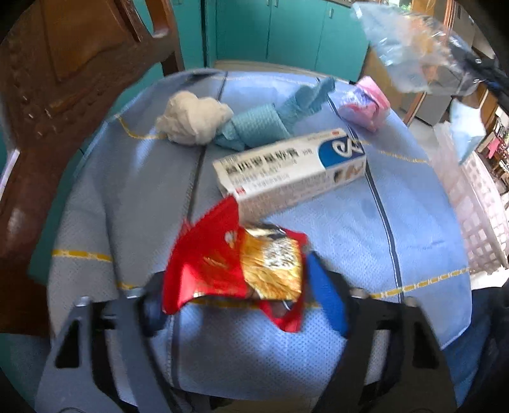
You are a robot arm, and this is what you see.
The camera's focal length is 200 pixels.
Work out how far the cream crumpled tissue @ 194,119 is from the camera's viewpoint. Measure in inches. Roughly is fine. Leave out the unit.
6
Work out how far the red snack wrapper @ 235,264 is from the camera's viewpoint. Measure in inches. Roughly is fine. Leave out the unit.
4
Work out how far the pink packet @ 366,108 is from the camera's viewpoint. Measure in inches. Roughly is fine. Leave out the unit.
7
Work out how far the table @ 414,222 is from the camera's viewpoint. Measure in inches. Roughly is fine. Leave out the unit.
5
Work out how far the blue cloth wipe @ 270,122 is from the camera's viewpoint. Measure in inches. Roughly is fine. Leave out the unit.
6
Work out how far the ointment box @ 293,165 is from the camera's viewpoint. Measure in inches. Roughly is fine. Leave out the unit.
5
